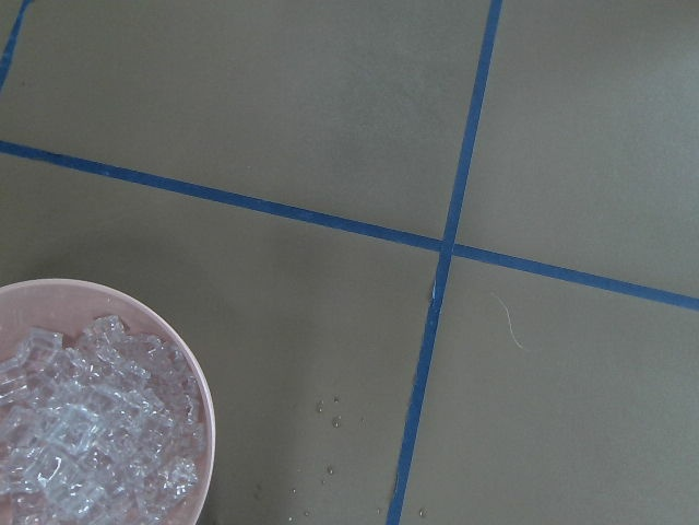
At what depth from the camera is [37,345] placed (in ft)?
1.188

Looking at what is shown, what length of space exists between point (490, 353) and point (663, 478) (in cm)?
16.7

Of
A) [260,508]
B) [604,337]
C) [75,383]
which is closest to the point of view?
[75,383]

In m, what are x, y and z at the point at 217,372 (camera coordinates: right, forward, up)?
(-0.105, 0.398, -0.088)

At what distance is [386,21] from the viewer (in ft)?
1.474

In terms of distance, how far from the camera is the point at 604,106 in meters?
0.445

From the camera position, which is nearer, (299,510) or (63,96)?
(299,510)

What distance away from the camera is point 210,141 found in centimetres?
42.7

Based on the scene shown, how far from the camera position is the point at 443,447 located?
396 millimetres

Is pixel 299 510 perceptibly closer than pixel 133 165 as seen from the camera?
Yes

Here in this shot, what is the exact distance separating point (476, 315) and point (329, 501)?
0.609 ft

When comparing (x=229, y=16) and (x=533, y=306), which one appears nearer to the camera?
(x=533, y=306)

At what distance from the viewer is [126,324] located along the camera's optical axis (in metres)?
0.366

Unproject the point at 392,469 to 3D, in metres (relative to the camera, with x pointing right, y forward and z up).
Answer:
(0.032, 0.392, -0.162)

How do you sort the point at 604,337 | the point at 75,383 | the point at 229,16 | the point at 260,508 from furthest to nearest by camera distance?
the point at 229,16 > the point at 604,337 > the point at 260,508 > the point at 75,383

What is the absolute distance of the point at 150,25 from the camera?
440 mm

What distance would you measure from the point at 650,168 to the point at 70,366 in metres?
0.492

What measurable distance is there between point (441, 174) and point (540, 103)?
0.111m

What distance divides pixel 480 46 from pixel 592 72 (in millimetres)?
103

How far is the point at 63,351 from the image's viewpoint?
1.190ft

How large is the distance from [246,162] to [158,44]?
0.132m

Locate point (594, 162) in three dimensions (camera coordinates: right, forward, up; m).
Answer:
(0.211, 0.437, 0.085)

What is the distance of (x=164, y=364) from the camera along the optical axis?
363 mm
